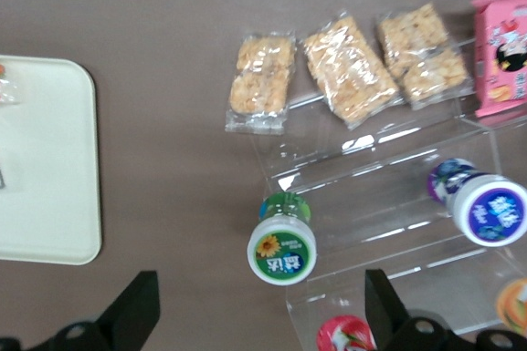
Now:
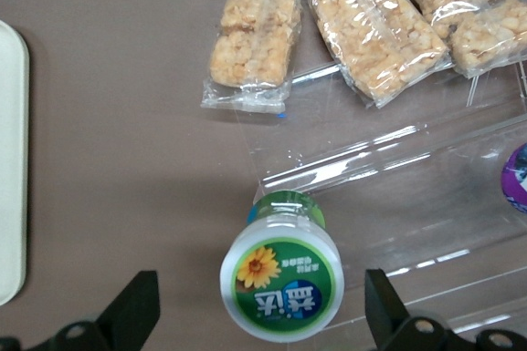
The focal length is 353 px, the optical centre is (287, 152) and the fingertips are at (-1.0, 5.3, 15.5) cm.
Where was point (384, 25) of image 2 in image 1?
[355, 69]
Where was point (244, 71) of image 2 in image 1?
[254, 105]
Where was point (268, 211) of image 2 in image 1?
[273, 210]
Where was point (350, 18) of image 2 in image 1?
[331, 62]
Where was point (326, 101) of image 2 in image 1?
[314, 121]
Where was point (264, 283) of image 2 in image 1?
[272, 254]
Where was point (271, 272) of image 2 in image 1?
[275, 248]
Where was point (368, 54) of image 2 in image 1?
[343, 89]
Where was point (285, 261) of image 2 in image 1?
[283, 242]
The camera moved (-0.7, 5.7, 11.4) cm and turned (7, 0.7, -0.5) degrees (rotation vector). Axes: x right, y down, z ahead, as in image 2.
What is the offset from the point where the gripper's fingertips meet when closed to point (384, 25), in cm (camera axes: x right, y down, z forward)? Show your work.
Same point in image 1: (355, 69)
Lens distortion: small
Without the rotation = (355, 69) rotated by (-7, -0.7, 0.5) degrees = (350, 114)
Parallax in y = 114 - 25 = 89 px
Pixels from centre = 114 - 152 = -38 px
Depth = (focal length · move down - pixels from centre · move ahead) / parallax = (353 · 5.7 - (-38) · 11.4) / 89 = (2012.1 - (-433.2)) / 89 = 2445.3 / 89 = 27.5 cm
Right of the camera = (x - centre x) · depth / focal length = (384 - 287) · 27.5 / 353 = 7.6 cm
Down from the camera = (y - centre y) · depth / focal length = (25 - 152) · 27.5 / 353 = -9.9 cm
From the fingertips = (right, down, depth) - fingertips = (7.6, -9.9, 27.5) - (-1.0, 5.3, 15.5) = (8.6, -15.2, 12.0) cm
Between the fingers? no
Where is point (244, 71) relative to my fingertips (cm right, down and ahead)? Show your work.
Same point in image 1: (254, 105)
Lens distortion: small
Without the rotation = (254, 105) rotated by (-7, -0.7, 0.5) degrees = (250, 148)
Parallax in y = 148 - 71 = 77 px
Pixels from centre = 148 - 152 = -4 px
Depth = (focal length · move down - pixels from centre · move ahead) / parallax = (353 · 5.7 - (-4) · 11.4) / 77 = (2012.1 - (-45.6)) / 77 = 2057.7 / 77 = 26.7 cm
Right of the camera = (x - centre x) · depth / focal length = (244 - 287) · 26.7 / 353 = -3.3 cm
Down from the camera = (y - centre y) · depth / focal length = (71 - 152) · 26.7 / 353 = -6.1 cm
From the fingertips = (right, down, depth) - fingertips = (-3.3, -6.1, 26.7) - (-1.0, 5.3, 15.5) = (-2.3, -11.4, 11.2) cm
Between the fingers? no
